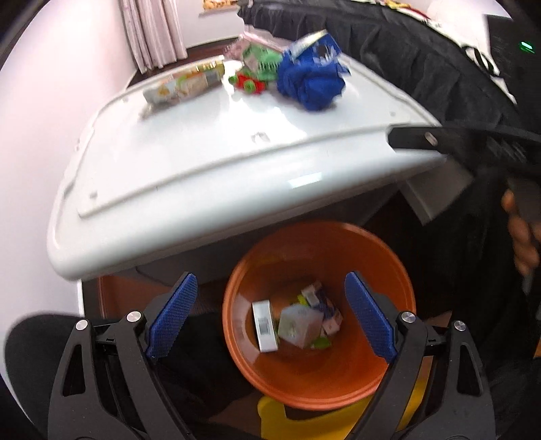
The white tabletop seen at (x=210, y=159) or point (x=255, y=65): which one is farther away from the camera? Farther: point (x=255, y=65)
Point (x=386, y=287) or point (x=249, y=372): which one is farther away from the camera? Farther: point (x=386, y=287)
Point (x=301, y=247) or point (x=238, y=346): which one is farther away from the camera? Farther: point (x=301, y=247)
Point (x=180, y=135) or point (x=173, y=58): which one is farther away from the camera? Farther: point (x=173, y=58)
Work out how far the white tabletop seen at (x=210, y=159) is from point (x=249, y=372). Close to 23.4 centimeters.
